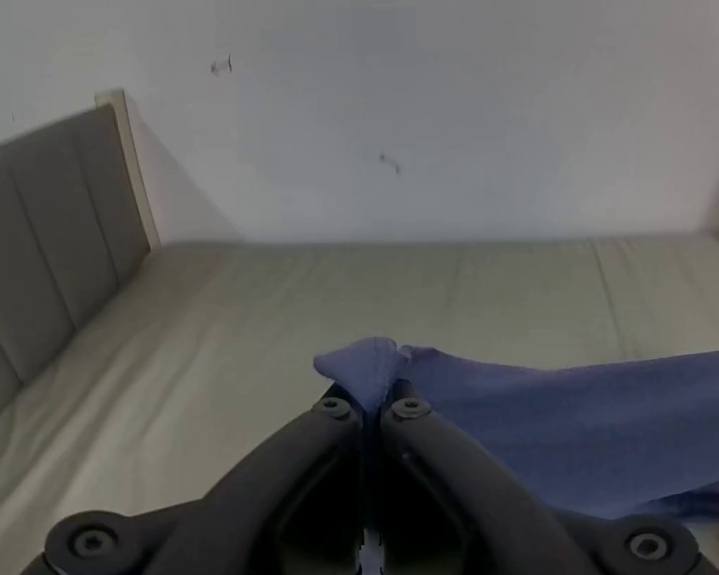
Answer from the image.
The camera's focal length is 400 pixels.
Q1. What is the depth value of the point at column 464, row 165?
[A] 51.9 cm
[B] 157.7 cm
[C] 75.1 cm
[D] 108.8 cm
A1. C

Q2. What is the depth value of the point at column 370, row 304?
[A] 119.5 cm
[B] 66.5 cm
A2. B

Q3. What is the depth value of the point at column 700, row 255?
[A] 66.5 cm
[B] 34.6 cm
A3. A

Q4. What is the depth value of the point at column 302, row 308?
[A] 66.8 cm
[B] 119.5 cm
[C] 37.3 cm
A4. A

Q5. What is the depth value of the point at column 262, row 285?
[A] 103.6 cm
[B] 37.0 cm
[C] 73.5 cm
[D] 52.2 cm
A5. C

